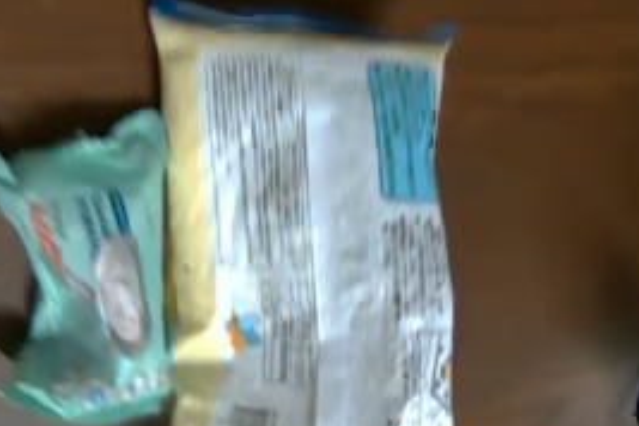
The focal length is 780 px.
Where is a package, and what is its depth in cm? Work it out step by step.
Location: (75, 190)
Endpoints: (70, 143), (100, 421)
Apparent size = sqrt((100 - 70)^2 + (421 - 143)^2) = 280 px
True size ≈ 10.4 cm
Distance from the camera = focal length * true size / apparent size = 780 * 10.4 / 280 = 29.0 cm
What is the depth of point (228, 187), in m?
0.308
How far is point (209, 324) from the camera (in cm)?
31.5
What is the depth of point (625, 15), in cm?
48.0
